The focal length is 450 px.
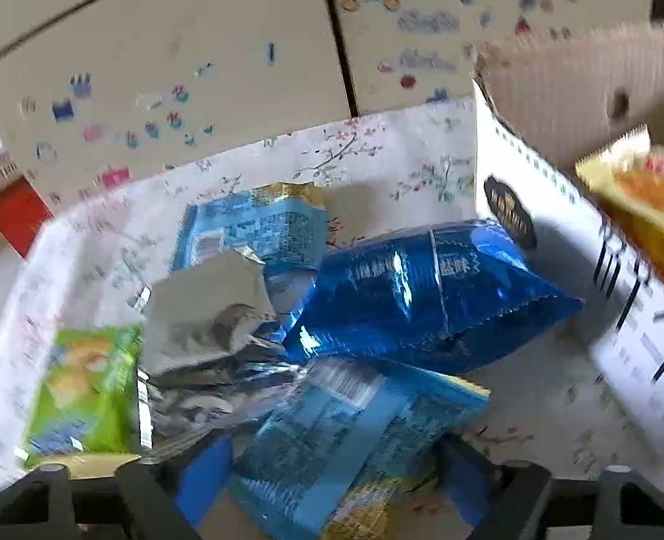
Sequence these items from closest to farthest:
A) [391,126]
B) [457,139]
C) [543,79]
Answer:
1. [543,79]
2. [457,139]
3. [391,126]

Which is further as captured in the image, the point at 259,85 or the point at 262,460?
the point at 259,85

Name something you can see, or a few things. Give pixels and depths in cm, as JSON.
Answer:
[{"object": "light-blue packet", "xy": [348, 443], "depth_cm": 14.3}, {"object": "open cardboard box", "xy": [655, 80], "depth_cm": 19.8}]

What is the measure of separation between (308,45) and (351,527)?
0.28 metres

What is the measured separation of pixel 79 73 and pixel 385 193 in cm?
22.6

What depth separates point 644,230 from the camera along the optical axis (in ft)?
0.46

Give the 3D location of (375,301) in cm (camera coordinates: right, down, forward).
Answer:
(1.4, 1.0, 14.4)

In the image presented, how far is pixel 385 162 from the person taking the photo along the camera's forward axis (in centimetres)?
28.3

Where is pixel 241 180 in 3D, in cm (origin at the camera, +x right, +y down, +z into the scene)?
(-6.1, -6.2, 30.5)

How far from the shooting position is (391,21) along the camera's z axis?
27.9cm

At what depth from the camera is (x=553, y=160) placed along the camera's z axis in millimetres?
214

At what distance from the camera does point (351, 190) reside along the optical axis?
0.884ft

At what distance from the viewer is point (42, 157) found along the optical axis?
302 mm

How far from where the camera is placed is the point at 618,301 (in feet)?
0.43

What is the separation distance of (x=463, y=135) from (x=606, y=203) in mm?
158

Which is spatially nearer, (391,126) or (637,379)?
(637,379)

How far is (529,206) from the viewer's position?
0.17 meters

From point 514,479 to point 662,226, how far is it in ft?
0.37
